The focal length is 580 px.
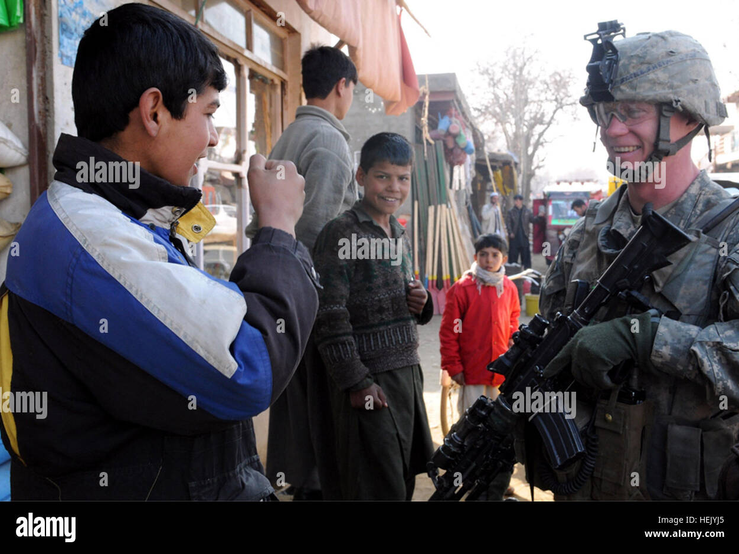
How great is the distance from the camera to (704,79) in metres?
1.87

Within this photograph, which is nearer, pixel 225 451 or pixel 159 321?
pixel 159 321

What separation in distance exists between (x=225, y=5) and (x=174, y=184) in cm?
320

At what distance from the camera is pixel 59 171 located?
1106 millimetres

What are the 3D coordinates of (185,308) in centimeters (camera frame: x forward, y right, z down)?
(96, -30, 5)

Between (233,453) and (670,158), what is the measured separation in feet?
5.36

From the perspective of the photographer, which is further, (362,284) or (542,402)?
(362,284)

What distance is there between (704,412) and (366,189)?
1.74 metres

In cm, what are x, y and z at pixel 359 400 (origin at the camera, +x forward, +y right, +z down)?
(259, -5, 55)

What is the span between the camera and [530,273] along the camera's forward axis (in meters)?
5.25

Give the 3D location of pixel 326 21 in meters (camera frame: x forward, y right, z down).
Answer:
(3.24, -0.24, -1.42)

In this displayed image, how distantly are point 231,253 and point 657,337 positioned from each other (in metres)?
3.30

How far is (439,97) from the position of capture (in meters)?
11.6

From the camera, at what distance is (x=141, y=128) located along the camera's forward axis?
3.74 feet

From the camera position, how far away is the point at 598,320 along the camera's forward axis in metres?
1.97

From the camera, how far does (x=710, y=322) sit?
1758 mm

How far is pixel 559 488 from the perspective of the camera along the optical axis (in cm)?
197

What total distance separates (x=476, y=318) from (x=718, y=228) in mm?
2253

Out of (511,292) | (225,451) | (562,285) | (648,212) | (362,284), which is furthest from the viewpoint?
(511,292)

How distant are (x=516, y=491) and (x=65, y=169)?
144 inches

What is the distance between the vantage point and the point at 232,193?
4.31 meters

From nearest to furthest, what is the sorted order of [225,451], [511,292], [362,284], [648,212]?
[225,451], [648,212], [362,284], [511,292]

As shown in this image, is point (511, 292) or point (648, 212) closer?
point (648, 212)
